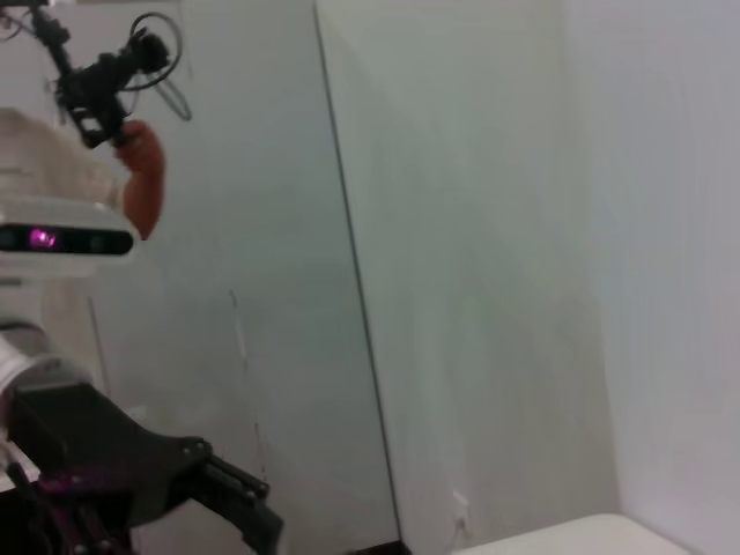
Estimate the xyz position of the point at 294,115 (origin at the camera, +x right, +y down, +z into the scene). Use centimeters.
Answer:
(-20.3, -40.4, 170.9)

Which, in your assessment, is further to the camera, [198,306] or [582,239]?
[198,306]

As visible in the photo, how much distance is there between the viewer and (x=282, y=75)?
1697mm

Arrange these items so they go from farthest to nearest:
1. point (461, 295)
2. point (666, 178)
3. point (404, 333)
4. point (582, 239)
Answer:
point (404, 333), point (461, 295), point (582, 239), point (666, 178)

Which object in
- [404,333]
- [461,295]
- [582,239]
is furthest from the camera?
[404,333]

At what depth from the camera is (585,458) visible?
1.077 meters

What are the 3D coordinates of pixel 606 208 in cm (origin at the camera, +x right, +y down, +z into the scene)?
(22.0, -6.9, 67.9)

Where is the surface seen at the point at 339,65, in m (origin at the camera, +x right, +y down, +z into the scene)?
(-0.090, -0.503, 1.640)

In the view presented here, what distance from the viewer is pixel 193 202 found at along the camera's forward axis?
1644 mm

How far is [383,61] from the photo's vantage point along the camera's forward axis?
143.7 centimetres

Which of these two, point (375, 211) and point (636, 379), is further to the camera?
point (375, 211)

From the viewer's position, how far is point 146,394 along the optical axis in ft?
5.361

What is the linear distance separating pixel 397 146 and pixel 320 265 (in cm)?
41.9

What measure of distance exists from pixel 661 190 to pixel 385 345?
1.156 meters

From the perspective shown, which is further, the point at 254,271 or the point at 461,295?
the point at 254,271

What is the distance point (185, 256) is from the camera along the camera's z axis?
64.69 inches

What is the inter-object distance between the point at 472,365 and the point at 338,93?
74.8 cm

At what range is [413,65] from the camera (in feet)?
4.367

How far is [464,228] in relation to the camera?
4.199ft

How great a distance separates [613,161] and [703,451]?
271mm

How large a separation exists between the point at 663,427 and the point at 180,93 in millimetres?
1333

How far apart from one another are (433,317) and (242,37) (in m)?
0.810

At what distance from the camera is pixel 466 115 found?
1197mm
